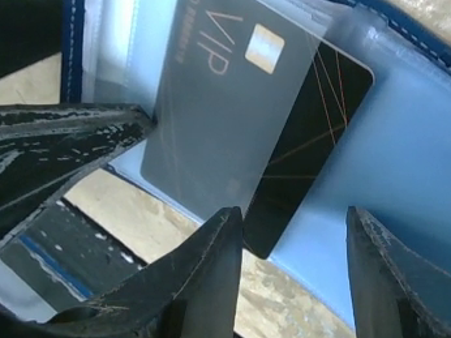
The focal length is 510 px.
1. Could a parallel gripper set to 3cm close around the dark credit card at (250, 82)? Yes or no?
No.
